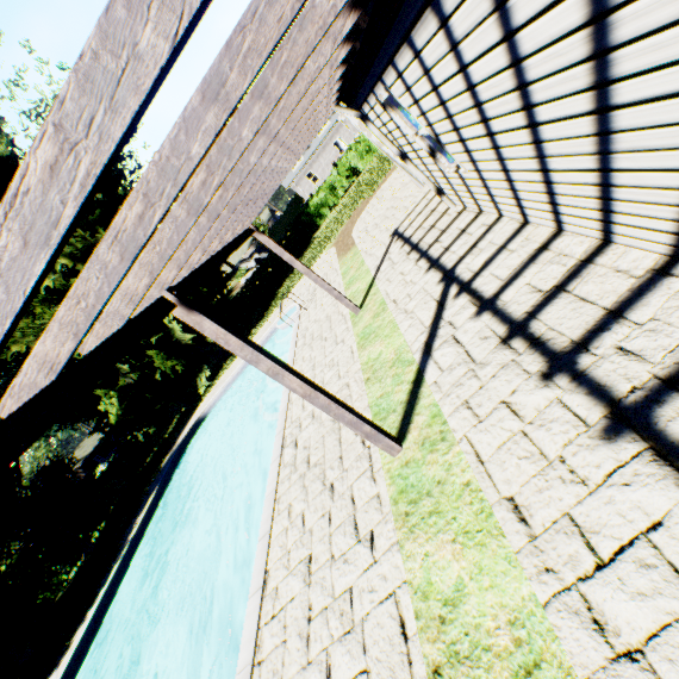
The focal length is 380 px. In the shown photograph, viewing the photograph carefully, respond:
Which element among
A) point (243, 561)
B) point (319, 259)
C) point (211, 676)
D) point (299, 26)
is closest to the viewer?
point (299, 26)

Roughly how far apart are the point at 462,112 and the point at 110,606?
652 inches

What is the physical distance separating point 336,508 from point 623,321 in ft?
12.2

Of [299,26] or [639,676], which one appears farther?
[299,26]

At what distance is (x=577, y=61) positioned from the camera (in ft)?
6.48

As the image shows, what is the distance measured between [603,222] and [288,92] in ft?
9.79

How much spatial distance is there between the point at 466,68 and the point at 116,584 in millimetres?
17008

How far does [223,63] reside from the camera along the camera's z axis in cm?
160

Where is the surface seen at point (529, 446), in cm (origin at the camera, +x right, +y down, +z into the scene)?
(155, 86, 308)

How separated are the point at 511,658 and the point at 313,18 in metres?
4.01

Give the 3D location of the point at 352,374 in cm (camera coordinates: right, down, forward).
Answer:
(24, 63, 698)

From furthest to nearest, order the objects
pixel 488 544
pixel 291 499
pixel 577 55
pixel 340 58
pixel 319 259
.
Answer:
pixel 319 259, pixel 291 499, pixel 340 58, pixel 488 544, pixel 577 55

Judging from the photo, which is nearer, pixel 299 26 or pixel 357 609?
pixel 299 26

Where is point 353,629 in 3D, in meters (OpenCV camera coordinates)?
(0.13, 2.59, 3.50)

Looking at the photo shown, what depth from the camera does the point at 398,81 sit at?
4.25 metres

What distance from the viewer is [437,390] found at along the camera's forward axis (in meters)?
4.55

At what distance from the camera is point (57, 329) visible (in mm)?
2051

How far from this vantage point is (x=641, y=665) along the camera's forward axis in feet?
6.13

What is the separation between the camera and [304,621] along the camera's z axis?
4107 mm

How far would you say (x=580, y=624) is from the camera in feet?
7.07

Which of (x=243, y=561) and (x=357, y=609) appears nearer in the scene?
(x=357, y=609)

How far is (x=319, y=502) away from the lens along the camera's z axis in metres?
5.27

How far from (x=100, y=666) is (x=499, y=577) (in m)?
14.3
